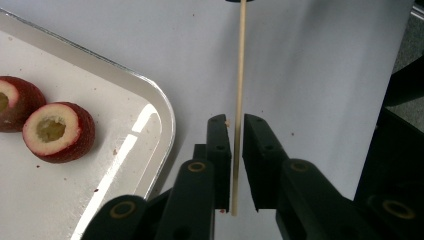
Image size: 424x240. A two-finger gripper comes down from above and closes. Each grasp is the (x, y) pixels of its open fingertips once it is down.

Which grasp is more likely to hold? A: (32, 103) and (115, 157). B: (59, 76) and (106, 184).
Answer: B

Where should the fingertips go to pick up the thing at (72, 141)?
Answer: [[59, 184], [83, 86]]

